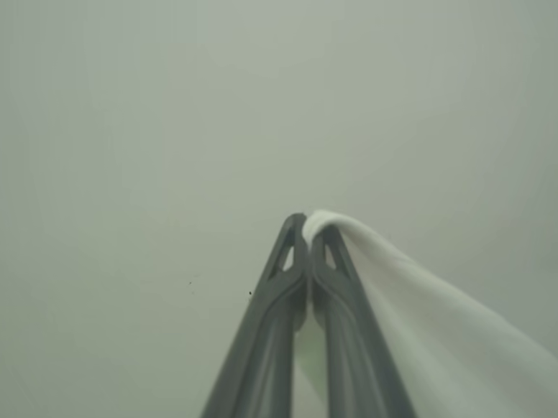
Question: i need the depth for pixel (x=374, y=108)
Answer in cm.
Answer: 62.6 cm

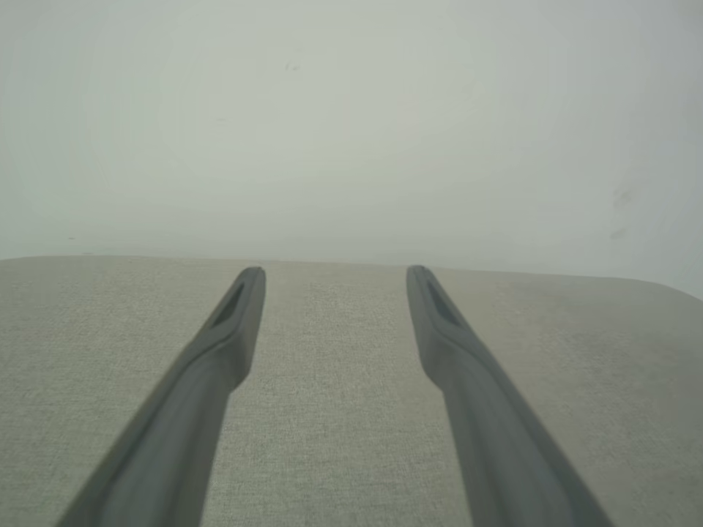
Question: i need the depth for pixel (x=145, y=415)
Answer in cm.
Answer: 6.3 cm

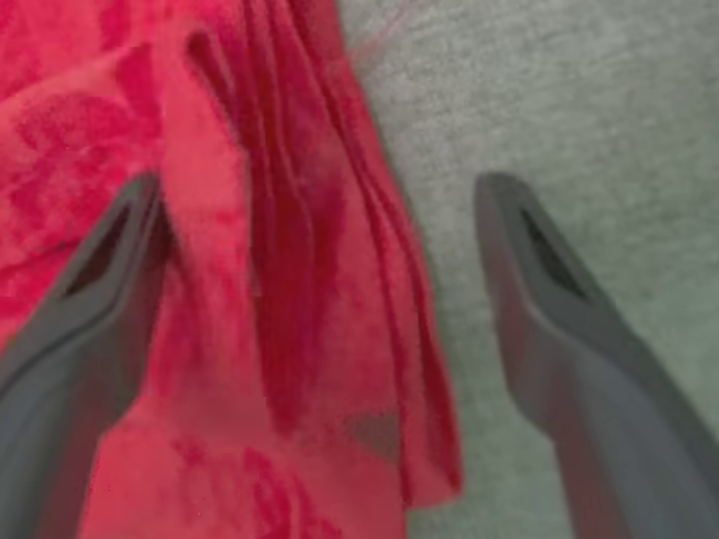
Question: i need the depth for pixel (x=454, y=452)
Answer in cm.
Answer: 12.1 cm

